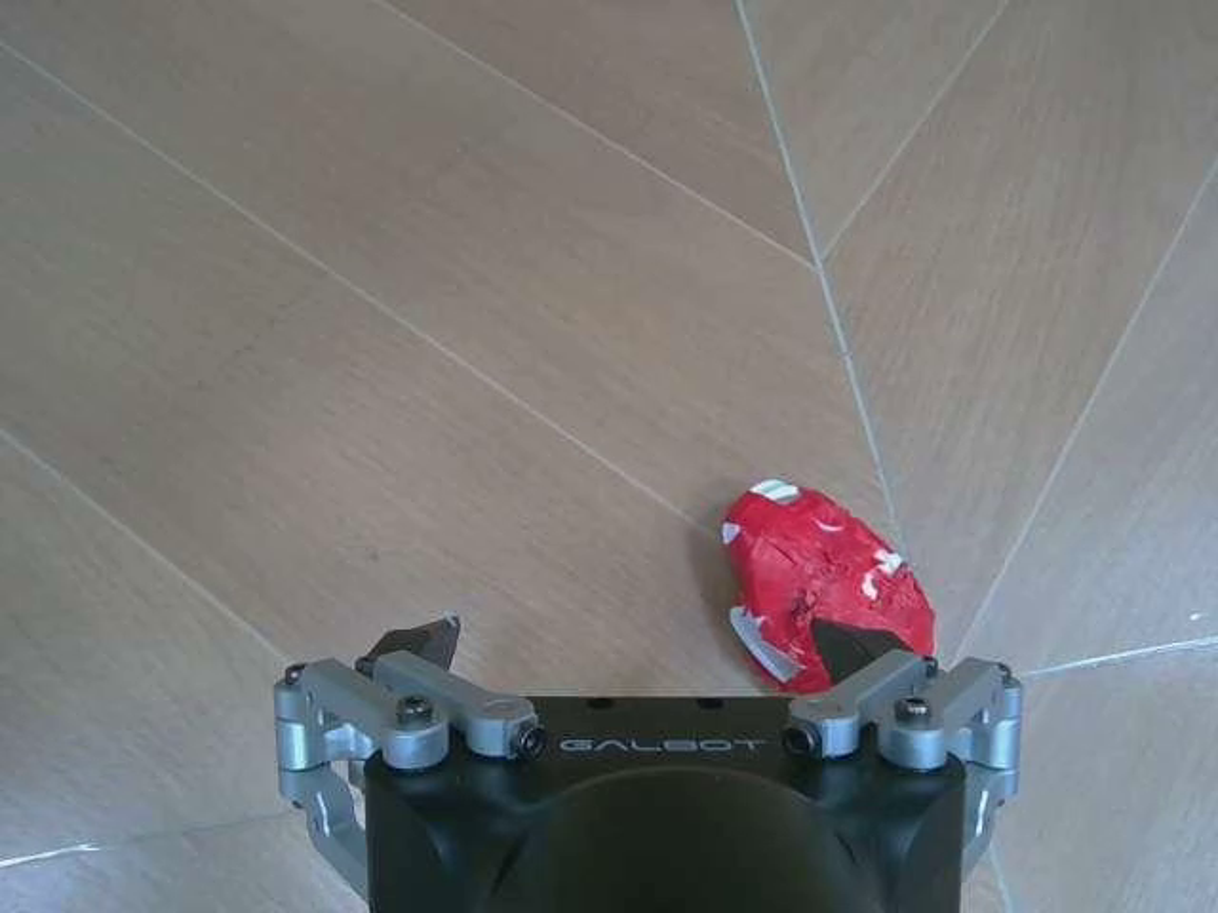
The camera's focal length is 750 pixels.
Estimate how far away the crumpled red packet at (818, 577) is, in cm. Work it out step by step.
Actual size: about 6.5 cm
Edges: (735, 604), (897, 553)
Apparent size = sqrt((897 - 735)^2 + (604 - 553)^2) = 170 px
Depth = focal length * actual size / apparent size = 750 * 6.5 / 170 = 28.7 cm
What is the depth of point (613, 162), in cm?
37.6
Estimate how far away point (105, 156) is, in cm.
35.8
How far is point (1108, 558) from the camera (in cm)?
32.6
